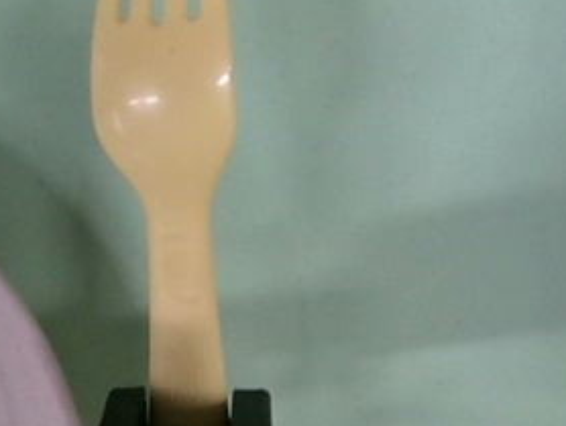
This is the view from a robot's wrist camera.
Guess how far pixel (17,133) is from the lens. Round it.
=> Estimated at 19 cm.
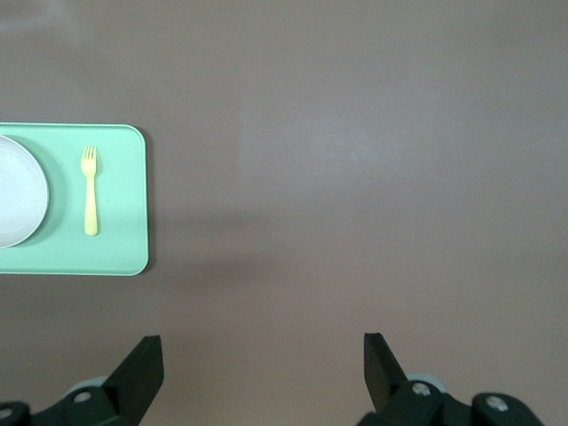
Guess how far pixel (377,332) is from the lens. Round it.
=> Estimated at 64 cm.
